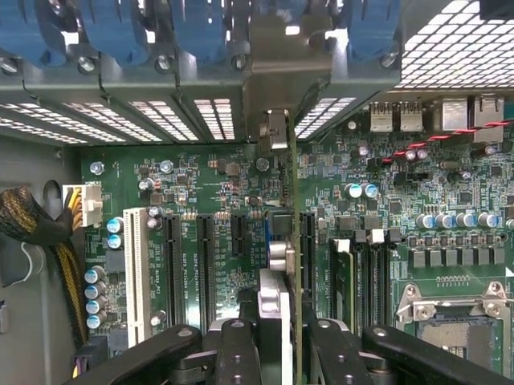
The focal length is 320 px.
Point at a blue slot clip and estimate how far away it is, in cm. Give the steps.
Position in the image: (112, 31)
Edges: (87, 36), (143, 26)
Size in the image = √((143 - 87)² + (36 - 26)²) = 57 px
Real size ≈ 1.3 cm
Depth = focal length · real size / size in the image = 320 · 1.3 / 57 = 7.3 cm
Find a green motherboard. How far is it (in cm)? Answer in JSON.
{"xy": [209, 192], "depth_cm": 19.4}
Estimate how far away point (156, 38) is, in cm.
8.2
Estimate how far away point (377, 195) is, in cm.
19.8
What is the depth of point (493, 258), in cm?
19.7
